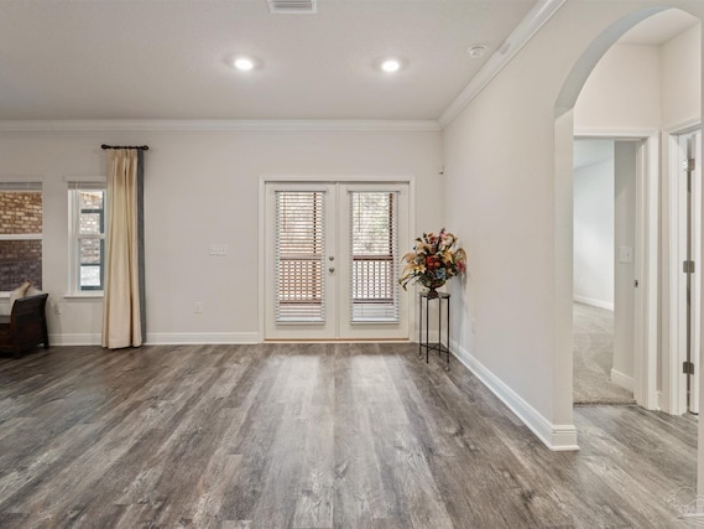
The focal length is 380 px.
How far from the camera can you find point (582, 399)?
305cm

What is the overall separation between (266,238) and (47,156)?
2.91 m

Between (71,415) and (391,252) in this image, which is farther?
(391,252)

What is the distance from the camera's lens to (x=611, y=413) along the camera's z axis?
2831 millimetres

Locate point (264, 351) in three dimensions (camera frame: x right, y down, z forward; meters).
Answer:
(-1.03, 1.01, 4.41)

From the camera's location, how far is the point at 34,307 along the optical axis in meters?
4.36

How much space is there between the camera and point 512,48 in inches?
110

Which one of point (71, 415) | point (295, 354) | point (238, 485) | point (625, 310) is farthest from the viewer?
point (295, 354)

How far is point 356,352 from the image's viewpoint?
14.4ft

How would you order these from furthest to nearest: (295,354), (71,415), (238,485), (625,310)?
(295,354) > (625,310) > (71,415) > (238,485)

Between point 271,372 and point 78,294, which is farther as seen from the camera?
point 78,294

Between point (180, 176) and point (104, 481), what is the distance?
360 centimetres

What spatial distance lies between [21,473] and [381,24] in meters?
3.46

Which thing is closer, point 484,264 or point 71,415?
point 71,415

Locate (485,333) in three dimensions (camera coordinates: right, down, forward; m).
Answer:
(1.19, 0.62, 3.43)

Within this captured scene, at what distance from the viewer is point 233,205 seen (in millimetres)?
4671

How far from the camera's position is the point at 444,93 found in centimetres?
383

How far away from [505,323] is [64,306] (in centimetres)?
504

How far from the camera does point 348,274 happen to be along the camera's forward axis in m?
4.76

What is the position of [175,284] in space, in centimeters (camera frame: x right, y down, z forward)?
(-220, 25, 466)

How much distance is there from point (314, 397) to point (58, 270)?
151 inches

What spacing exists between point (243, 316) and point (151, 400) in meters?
1.81

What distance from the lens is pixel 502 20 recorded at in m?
2.58
